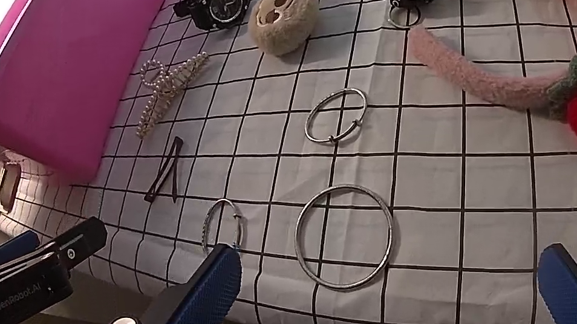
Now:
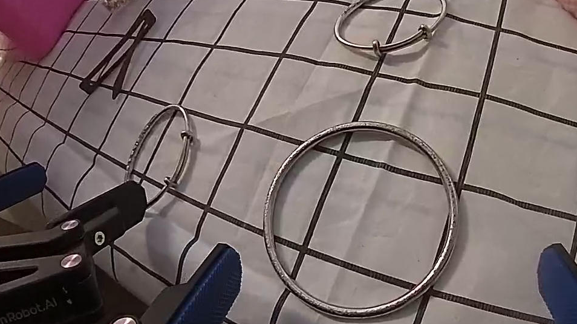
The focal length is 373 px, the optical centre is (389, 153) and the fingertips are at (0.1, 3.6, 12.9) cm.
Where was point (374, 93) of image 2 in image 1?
[336, 167]
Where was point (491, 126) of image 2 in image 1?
[403, 170]
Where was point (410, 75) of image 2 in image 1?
[354, 151]
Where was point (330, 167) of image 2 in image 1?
[323, 214]
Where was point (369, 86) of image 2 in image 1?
[333, 163]
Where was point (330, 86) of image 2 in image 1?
[312, 168]
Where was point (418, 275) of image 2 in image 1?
[379, 259]
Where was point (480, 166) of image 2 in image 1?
[400, 195]
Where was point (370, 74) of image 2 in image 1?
[332, 156]
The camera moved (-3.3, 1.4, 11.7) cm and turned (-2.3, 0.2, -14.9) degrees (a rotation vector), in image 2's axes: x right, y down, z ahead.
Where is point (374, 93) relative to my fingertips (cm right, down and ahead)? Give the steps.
In image 1: (336, 167)
Lens distortion: small
Corrected for the turn = (336, 167) rotated by (2.3, -0.2, 14.9) degrees = (335, 138)
Parallax in y = 138 − 93 = 45 px
Pixels from centre = 138 − 153 = -15 px
Depth = (focal length × move down − pixels from centre × move ahead) / parallax = (373 × 1.4 − (-15) × 11.7) / 45 = (522.2 − (-175.5)) / 45 = 697.7 / 45 = 15.5 cm
Right of the camera = (x − centre x) × depth / focal length = (374 − 389) × 15.5 / 373 = -0.6 cm
Down from the camera = (y − centre y) × depth / focal length = (93 − 153) × 15.5 / 373 = -2.5 cm
Offset = (right, down, depth) − fingertips = (-0.6, -2.5, 15.5) − (0.1, 3.6, 12.9) = (-0.7, -6.1, 2.6) cm
Between the fingers? no
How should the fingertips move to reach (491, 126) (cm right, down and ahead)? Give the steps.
In image 1: (403, 170)
Lens distortion: small
Corrected for the turn = (403, 170) rotated by (2.3, -0.2, 14.9) degrees = (399, 158)
Parallax in x = 399 − 491 = -92 px
Pixels from centre = 399 − 389 = 10 px
Depth = (focal length × move right − pixels from centre × move ahead) / parallax = (373 × (-3.3) − 10 × 11.7) / (-92) = (-1230.9 − 117) / (-92) = -1347.9 / (-92) = 14.7 cm
Right of the camera = (x − centre x) × depth / focal length = (491 − 389) × 14.7 / 373 = 4.0 cm
Down from the camera = (y − centre y) × depth / focal length = (126 − 153) × 14.7 / 373 = -1.1 cm
Offset = (right, down, depth) − fingertips = (4.0, -1.1, 14.7) − (0.1, 3.6, 12.9) = (3.9, -4.7, 1.8) cm
Between the fingers? no
